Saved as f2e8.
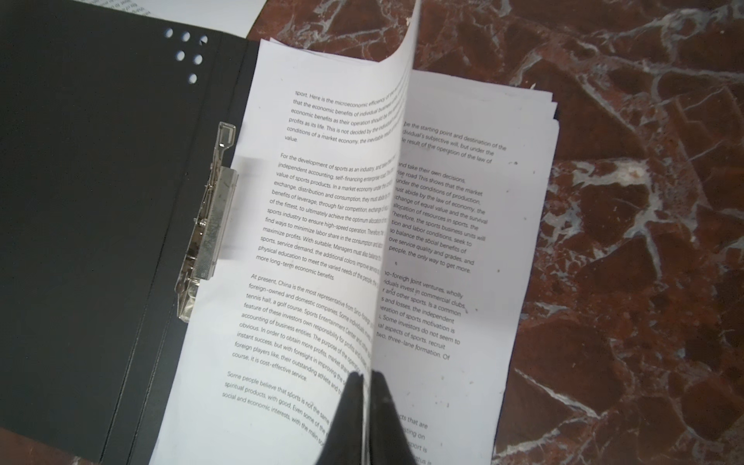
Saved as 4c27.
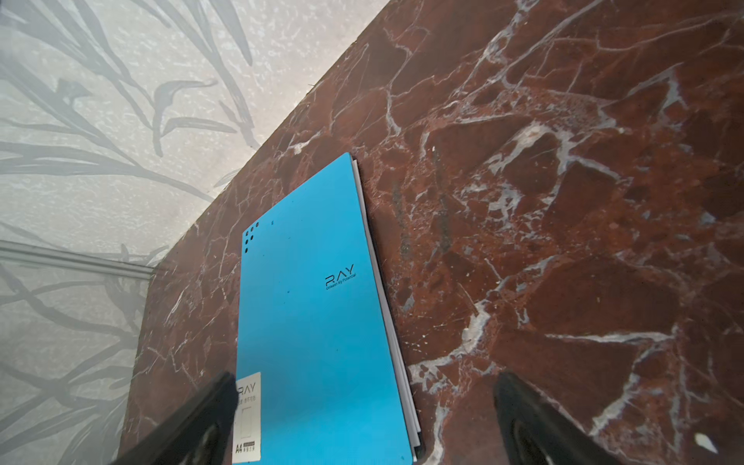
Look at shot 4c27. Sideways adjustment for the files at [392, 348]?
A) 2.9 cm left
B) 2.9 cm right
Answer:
B) 2.9 cm right
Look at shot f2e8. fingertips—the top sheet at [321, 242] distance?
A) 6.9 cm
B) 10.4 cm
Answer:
B) 10.4 cm
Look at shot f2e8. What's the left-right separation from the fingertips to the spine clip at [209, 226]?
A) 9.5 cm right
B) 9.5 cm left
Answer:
B) 9.5 cm left
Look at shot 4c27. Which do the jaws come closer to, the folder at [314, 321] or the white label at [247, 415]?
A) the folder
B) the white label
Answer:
A) the folder
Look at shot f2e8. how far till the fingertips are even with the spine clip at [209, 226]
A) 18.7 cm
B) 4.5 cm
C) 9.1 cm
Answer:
C) 9.1 cm
